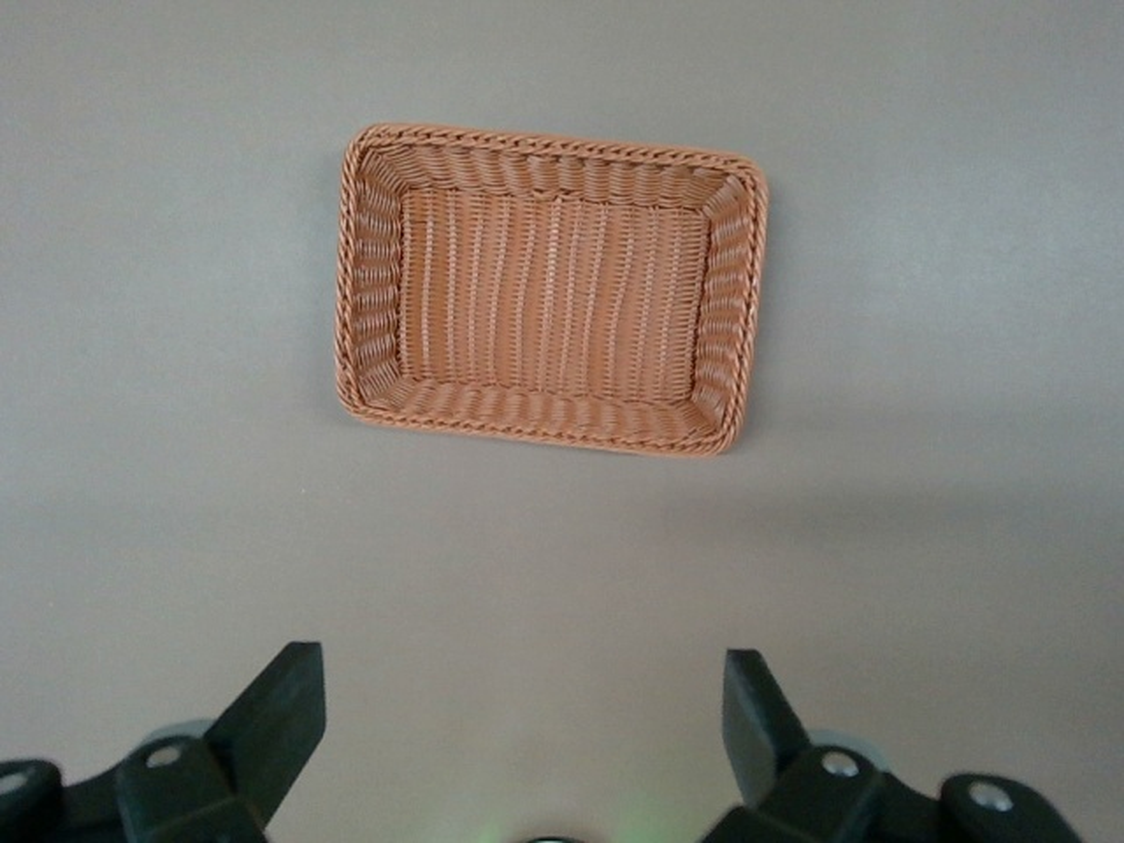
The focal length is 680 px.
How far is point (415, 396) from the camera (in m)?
0.61
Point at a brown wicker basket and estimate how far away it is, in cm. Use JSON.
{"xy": [554, 143], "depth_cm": 54.1}
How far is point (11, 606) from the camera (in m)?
0.69
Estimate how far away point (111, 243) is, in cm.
62.8
